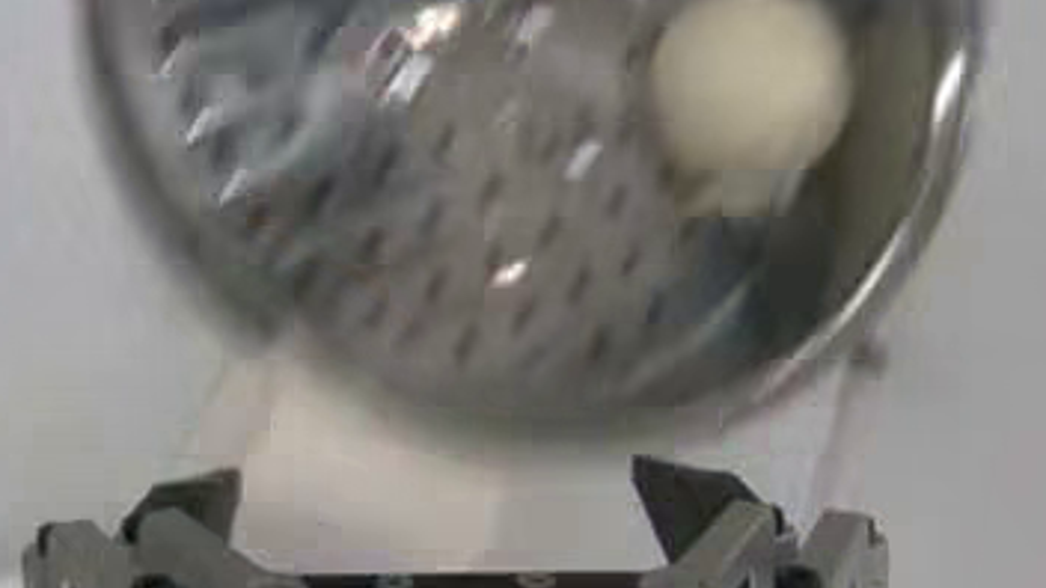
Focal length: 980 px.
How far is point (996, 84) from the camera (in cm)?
58.3
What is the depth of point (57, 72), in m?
0.45
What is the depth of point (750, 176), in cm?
35.2
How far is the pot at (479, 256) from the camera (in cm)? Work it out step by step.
Real span: about 28.8 cm
Edge pixels: (93, 60), (976, 60)
Apparent span = 976 - 93 = 883 px
Depth = focal length * real span / apparent span = 980 * 28.8 / 883 = 32.0 cm
